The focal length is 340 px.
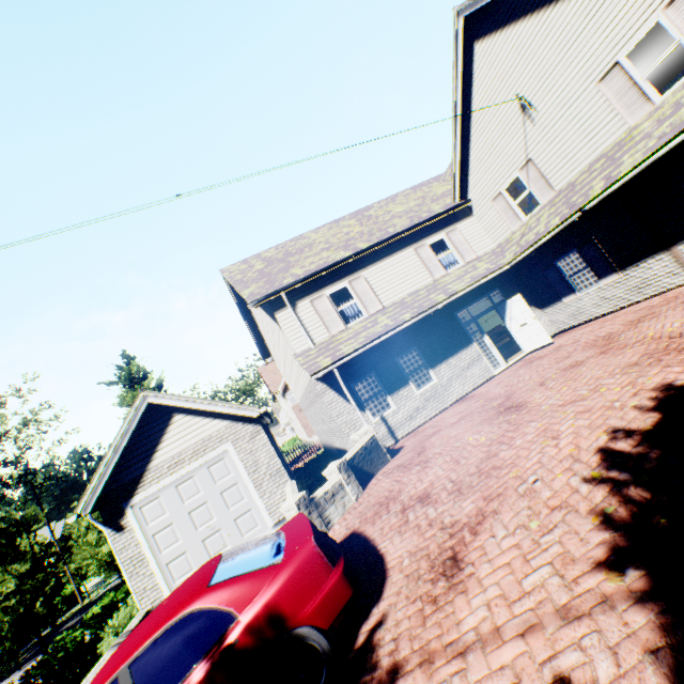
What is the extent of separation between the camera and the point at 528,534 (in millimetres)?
3398

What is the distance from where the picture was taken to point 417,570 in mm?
4023

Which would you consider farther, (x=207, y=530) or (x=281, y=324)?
(x=281, y=324)

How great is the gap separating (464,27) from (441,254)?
7.55 meters

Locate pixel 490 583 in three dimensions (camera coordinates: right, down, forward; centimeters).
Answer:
(139, 227, 321)

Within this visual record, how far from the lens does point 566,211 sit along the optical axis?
10.8 metres

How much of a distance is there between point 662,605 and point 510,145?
1410 centimetres

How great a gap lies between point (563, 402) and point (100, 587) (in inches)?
1850

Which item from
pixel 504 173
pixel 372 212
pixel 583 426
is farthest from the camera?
pixel 372 212

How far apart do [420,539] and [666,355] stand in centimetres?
486

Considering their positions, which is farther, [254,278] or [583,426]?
[254,278]

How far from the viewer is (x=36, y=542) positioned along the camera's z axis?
14789 millimetres

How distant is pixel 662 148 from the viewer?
26.4 feet

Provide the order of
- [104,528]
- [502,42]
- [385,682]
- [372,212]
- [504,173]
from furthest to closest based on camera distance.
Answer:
[372,212], [504,173], [502,42], [104,528], [385,682]

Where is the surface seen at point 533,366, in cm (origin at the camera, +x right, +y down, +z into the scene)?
(629, 79, 1122)

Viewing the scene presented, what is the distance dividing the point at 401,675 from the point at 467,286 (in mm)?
11946

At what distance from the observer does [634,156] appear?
874 centimetres

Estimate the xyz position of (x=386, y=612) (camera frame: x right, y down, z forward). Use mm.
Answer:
(489, 2988, 3771)

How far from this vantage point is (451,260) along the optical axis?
15.2 m

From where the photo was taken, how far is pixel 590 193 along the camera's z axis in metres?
9.93

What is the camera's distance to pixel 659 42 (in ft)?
35.9

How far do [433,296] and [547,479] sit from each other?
9602 millimetres
